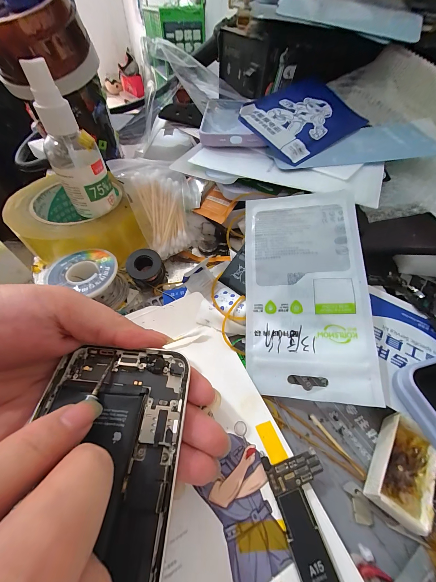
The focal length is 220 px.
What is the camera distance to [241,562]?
10.2 cm

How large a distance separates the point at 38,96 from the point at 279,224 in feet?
0.611

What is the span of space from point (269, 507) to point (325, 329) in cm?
10.2

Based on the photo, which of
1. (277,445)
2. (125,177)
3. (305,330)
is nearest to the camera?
(277,445)

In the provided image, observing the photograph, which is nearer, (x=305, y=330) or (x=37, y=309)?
(x=37, y=309)

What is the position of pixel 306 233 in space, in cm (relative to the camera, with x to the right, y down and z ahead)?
(6.7, -4.4, 16.7)

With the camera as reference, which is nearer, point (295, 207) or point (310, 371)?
point (310, 371)

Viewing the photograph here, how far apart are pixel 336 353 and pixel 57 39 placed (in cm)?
35.2

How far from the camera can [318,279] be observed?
153 millimetres

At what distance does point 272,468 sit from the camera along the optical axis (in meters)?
0.120

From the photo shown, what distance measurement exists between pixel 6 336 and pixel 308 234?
18.7 centimetres

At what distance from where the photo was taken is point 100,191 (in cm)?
19.4

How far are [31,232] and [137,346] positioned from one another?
146mm

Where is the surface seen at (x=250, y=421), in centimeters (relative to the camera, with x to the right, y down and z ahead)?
(2.0, 8.0, 13.5)

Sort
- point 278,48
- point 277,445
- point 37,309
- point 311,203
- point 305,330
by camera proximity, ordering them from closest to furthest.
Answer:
point 37,309 → point 277,445 → point 305,330 → point 311,203 → point 278,48

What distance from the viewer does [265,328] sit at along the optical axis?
0.159m

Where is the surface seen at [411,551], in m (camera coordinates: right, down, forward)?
(0.097, 0.130, 0.110)

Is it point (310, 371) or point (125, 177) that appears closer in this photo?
point (310, 371)

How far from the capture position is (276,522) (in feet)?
0.360

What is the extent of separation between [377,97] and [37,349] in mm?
408

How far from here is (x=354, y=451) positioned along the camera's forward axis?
134 mm

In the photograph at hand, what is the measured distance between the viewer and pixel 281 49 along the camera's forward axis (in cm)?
27.5

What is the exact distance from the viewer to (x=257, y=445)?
0.128m
